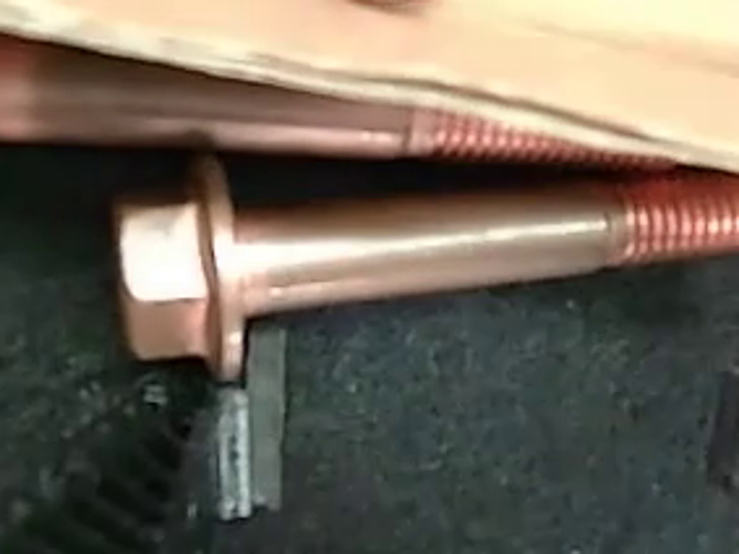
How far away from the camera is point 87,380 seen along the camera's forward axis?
0.453 feet

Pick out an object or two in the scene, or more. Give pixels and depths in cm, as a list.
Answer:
- bolt (421,249): 12.8 cm

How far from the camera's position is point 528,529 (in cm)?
15.6

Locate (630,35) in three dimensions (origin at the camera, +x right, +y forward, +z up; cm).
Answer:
(2.9, 13.0, 2.7)

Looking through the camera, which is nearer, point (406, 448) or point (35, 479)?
point (35, 479)

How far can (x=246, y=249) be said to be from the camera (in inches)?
4.90

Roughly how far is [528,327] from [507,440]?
15 millimetres

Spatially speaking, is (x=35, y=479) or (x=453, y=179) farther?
(x=453, y=179)

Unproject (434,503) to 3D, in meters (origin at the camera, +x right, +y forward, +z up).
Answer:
(0.008, 0.153, -0.028)

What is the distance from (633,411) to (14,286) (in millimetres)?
77

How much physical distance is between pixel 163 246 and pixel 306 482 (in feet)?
0.132

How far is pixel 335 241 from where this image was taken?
0.417 ft

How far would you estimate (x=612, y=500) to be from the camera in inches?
6.17

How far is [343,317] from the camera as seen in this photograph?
5.58 inches

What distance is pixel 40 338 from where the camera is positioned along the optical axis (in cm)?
13.6

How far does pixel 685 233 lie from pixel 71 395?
72mm

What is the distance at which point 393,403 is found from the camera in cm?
14.7
